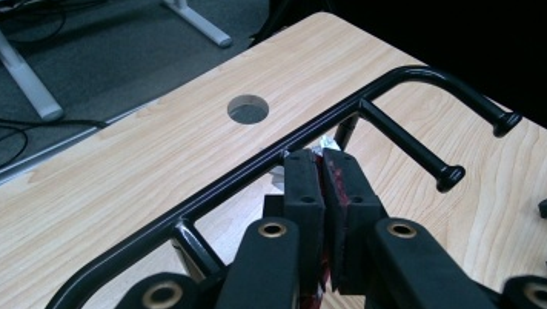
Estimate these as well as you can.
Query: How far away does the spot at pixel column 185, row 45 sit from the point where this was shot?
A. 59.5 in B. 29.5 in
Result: A.
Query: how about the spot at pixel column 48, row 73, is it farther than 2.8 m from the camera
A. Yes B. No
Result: B.
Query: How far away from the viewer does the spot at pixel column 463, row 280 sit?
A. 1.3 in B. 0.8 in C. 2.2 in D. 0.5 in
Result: C.
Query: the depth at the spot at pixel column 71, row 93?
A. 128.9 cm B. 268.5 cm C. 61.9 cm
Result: A.
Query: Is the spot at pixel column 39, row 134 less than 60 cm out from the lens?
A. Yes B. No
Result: B.
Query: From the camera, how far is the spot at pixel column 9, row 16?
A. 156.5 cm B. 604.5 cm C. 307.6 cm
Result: A.
